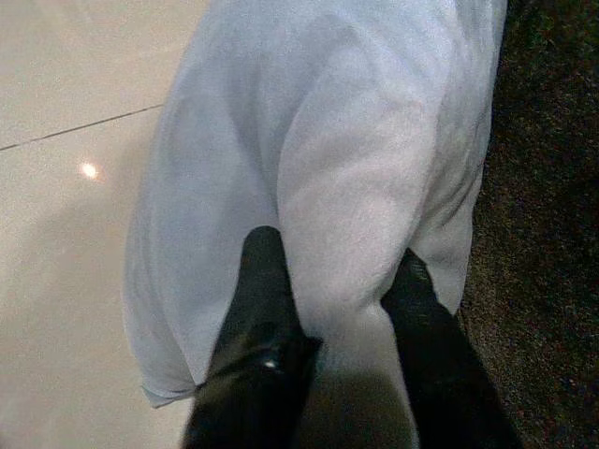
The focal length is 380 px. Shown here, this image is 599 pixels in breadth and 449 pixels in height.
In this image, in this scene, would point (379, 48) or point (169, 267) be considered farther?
point (169, 267)

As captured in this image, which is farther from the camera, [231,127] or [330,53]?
[231,127]

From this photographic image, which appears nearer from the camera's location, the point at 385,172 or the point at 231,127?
the point at 385,172

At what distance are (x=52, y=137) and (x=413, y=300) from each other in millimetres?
589

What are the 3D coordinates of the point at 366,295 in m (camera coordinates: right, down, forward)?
(0.010, 0.012, 0.061)

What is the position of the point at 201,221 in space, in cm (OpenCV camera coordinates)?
(-3.3, 0.0, 12.5)

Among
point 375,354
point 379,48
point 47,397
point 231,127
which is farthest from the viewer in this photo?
point 47,397

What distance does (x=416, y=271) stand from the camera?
0.227 ft

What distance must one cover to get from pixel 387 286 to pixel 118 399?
40.7 cm

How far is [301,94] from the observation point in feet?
0.314

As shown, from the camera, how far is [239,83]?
0.403ft

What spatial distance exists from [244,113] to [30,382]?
0.421 m

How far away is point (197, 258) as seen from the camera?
125 mm

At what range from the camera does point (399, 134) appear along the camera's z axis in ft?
0.242

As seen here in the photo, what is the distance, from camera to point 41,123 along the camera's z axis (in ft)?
1.730

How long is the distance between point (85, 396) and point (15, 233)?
0.217m

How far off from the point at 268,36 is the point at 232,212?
0.055m

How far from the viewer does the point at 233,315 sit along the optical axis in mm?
65

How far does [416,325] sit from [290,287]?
0.021 m

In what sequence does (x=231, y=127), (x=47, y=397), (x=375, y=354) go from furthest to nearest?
(x=47, y=397)
(x=231, y=127)
(x=375, y=354)

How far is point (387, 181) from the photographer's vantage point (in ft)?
0.225

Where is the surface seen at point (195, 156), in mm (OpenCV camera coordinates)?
(-37, -22, 133)

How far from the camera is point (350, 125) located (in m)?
0.076
